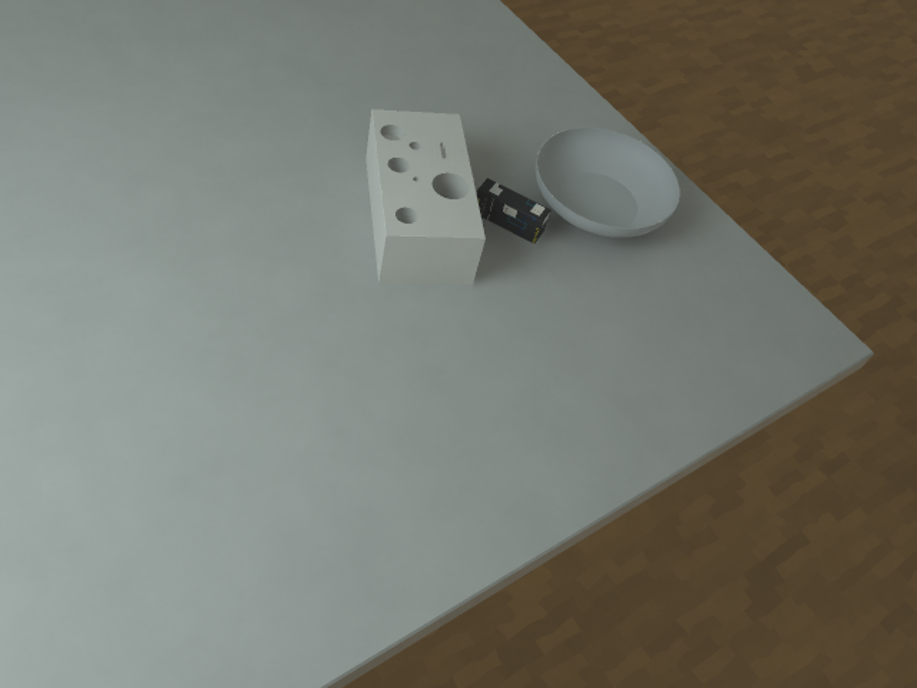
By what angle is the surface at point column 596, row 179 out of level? around 1°
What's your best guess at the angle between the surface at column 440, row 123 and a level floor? around 0°
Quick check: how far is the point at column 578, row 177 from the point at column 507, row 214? around 13 centimeters
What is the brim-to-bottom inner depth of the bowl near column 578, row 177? around 4 centimeters
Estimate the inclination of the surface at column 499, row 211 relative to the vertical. around 0°
